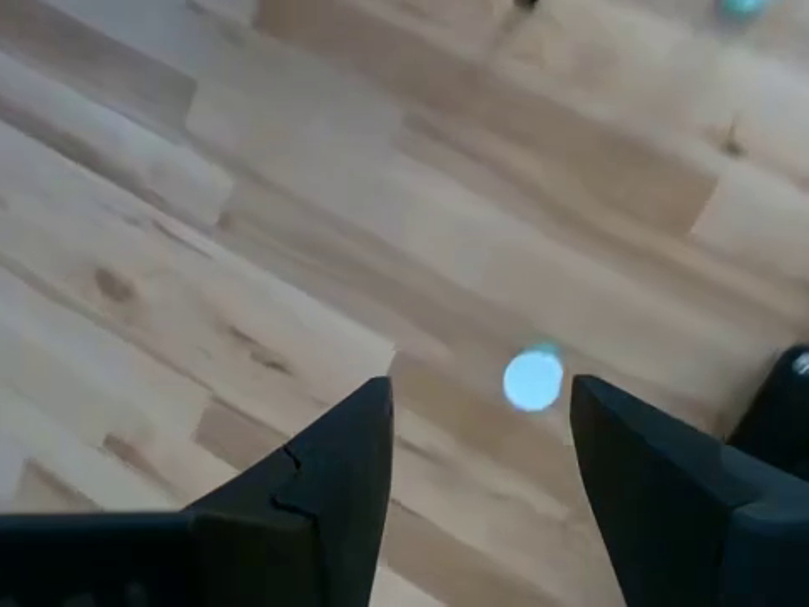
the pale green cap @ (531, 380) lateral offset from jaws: Right: 1.2 in.
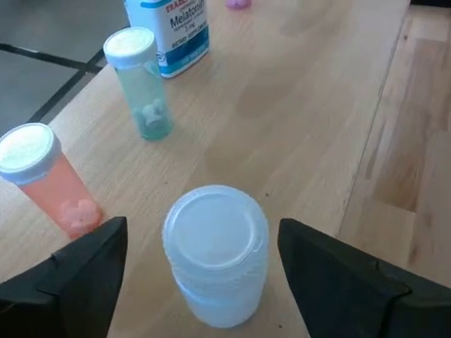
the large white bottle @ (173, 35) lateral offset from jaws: Left: 0.6 in.
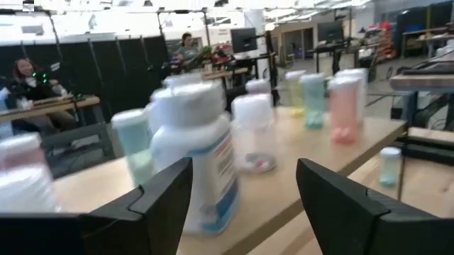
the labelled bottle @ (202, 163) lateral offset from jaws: Left: 0.9 in.
